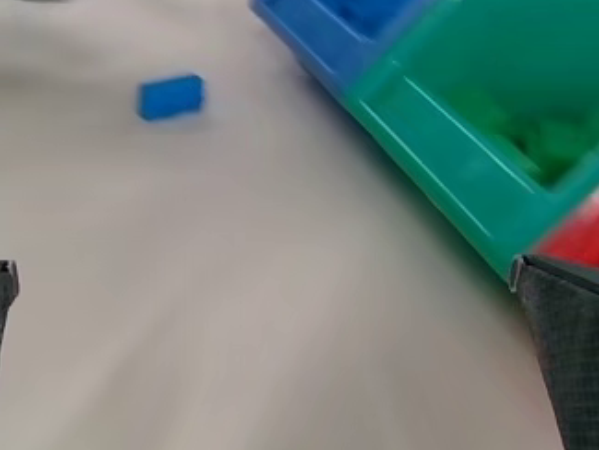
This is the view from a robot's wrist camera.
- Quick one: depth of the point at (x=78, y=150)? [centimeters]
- roughly 28.8 cm
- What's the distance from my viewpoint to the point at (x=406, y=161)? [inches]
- roughly 10.9 in
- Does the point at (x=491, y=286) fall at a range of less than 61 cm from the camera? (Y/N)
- Y
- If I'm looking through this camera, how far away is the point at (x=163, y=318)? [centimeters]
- roughly 22.7 cm
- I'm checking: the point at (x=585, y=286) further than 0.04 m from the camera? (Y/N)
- Y
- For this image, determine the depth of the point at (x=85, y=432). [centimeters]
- roughly 18.8 cm
